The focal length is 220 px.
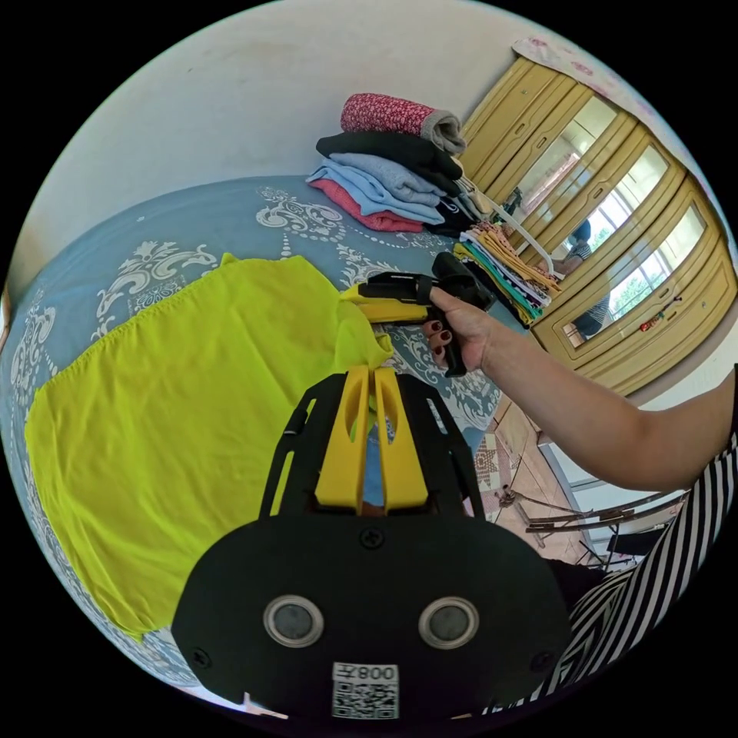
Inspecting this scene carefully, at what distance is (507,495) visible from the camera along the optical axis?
0.967 meters

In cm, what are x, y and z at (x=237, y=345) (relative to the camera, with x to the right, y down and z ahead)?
(-16.9, -3.7, 23.9)

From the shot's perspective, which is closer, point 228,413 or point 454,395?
point 228,413

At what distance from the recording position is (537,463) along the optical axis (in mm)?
1278

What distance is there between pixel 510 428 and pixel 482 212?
4.163 feet

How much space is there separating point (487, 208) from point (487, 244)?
0.373 meters

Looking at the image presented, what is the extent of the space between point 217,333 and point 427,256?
599 mm

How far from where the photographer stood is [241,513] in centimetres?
16.8

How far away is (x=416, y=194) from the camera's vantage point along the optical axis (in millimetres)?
490

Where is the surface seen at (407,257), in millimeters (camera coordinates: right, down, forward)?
(91, -318, 535)

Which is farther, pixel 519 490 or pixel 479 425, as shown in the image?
pixel 519 490

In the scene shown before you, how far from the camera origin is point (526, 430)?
1.338 meters

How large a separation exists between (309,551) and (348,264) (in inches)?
18.59

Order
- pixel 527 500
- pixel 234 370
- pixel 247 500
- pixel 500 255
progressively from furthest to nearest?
pixel 527 500
pixel 500 255
pixel 234 370
pixel 247 500

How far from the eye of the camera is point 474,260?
664 millimetres

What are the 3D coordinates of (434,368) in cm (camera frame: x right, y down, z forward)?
(11.0, -1.2, 38.0)

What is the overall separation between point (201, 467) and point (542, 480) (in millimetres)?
1948

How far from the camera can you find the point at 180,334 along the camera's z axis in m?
0.213

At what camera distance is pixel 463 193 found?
0.566 meters

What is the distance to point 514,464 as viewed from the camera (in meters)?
1.132

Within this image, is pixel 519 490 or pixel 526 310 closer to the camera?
pixel 526 310

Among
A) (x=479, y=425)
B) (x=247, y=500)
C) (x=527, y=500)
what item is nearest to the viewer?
(x=247, y=500)

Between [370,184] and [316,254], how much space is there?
0.285m
